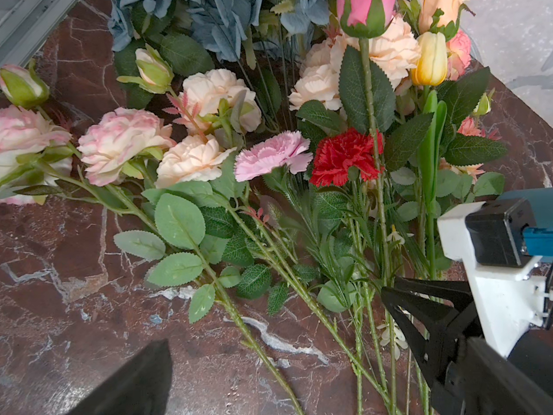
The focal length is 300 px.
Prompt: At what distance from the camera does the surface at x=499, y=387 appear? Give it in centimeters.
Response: I'd say 7.1cm.

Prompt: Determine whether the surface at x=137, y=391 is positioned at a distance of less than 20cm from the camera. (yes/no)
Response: Yes.

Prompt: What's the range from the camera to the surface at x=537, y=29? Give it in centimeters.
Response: Close to 37.5cm.

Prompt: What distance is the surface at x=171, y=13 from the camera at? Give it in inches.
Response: About 10.4in.

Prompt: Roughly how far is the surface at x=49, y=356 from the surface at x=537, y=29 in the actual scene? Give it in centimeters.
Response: roughly 67.8cm

